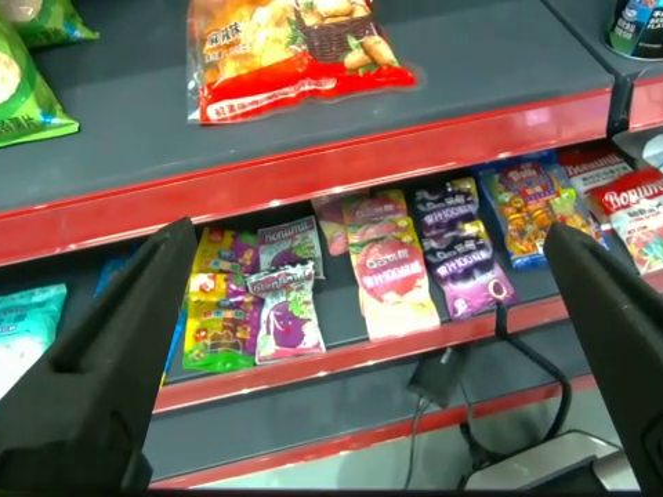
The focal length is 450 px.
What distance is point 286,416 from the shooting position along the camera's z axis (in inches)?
39.48

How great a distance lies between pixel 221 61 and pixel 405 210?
0.48m

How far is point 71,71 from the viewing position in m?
0.44

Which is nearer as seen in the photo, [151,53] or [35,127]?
[35,127]

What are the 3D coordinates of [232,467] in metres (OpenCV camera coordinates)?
(-0.215, 0.478, 0.981)

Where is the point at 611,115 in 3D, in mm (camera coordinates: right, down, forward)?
(232, -110, 373)

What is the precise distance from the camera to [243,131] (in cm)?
36.2

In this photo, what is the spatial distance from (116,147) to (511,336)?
957 millimetres

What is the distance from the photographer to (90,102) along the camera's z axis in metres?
0.41

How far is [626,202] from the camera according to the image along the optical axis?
74.6 cm

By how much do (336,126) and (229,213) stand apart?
10.7cm

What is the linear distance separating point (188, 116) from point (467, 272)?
503 millimetres

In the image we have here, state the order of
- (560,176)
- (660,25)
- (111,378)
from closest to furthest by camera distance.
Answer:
(111,378) < (660,25) < (560,176)

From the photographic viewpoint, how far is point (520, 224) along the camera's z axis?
74.2 centimetres

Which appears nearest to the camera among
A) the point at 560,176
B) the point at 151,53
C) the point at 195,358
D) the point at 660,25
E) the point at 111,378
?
the point at 111,378

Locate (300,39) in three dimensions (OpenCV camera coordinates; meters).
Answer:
(-0.024, -0.158, 0.346)

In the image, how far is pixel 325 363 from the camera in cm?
69.3

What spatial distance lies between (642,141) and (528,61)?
0.56m

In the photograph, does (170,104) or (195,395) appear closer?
(170,104)

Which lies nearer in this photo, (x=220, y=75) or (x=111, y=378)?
(x=111, y=378)

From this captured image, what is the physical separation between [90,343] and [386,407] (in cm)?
98.5

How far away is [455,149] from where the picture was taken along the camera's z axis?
0.36 meters

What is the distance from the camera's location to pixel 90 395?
7.3cm
